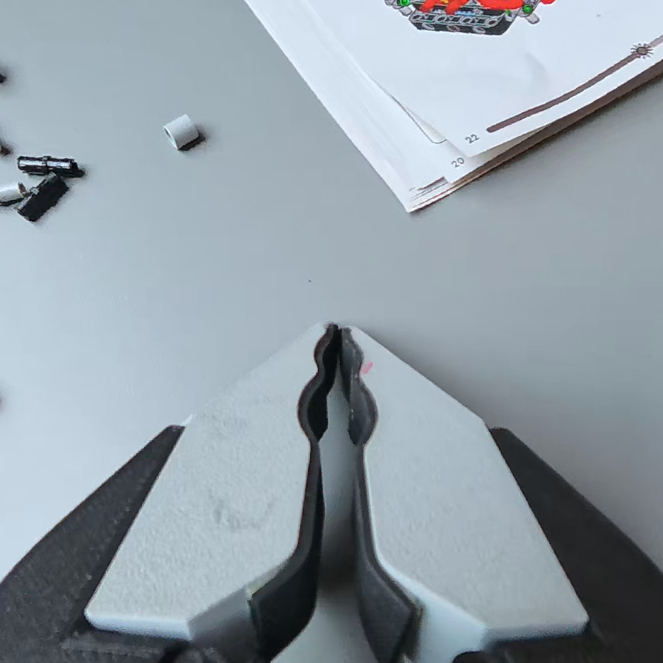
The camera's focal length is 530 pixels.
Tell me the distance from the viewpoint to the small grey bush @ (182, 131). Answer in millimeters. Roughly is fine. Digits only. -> 170
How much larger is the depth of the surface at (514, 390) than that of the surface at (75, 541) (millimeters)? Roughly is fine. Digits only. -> 79
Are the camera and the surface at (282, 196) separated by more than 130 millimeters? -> yes
